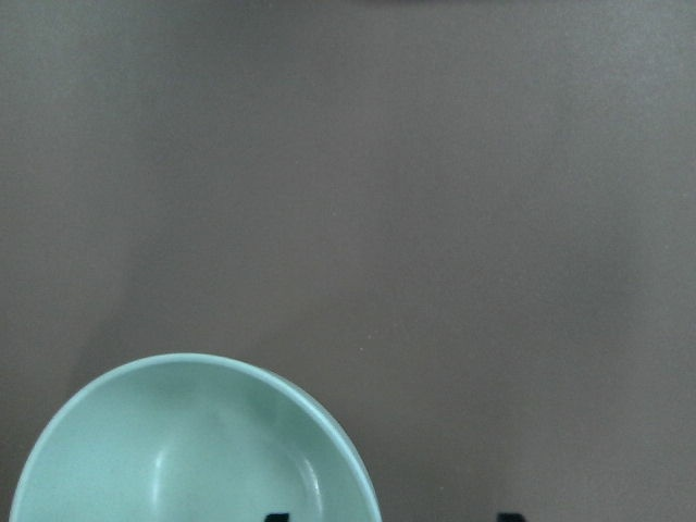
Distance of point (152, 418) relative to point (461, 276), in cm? It comes to 14.2 cm.
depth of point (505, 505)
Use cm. Approximately 19.6 cm.
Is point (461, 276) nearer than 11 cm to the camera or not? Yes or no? no
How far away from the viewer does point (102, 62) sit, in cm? It's roughly 25.0 cm from the lens.
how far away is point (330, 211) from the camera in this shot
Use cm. Approximately 22.1 cm.
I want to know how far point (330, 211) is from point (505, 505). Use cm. That's roughly 13.8 cm.
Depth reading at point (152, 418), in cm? The depth is 21.2 cm.
